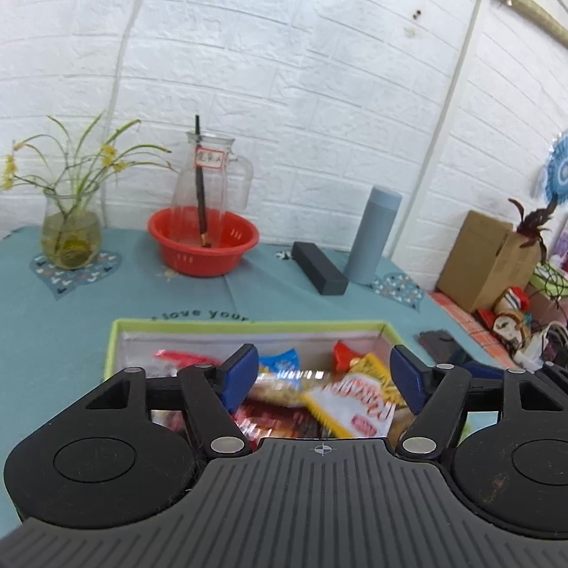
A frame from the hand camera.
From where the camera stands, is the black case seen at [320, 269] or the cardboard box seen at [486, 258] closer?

the black case

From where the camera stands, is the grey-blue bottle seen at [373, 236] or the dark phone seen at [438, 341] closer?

the dark phone

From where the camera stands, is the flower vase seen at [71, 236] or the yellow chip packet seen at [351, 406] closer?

the yellow chip packet

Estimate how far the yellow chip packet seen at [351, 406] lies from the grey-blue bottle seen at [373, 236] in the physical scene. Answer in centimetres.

41.5 cm

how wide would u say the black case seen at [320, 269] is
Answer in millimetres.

53 mm

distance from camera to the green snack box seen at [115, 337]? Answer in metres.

0.215 m

